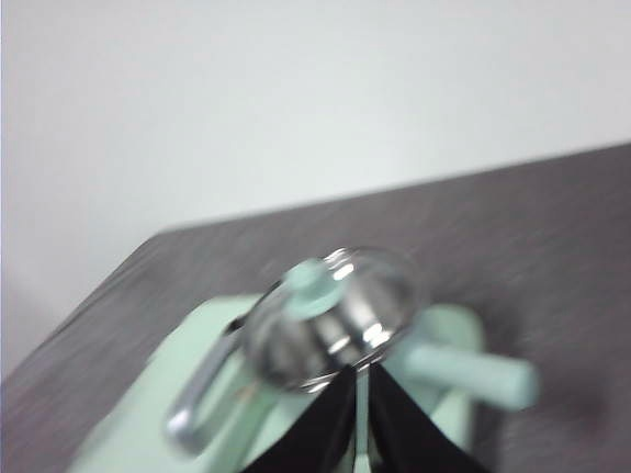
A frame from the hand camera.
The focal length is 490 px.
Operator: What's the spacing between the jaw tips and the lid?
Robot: around 0.254 metres
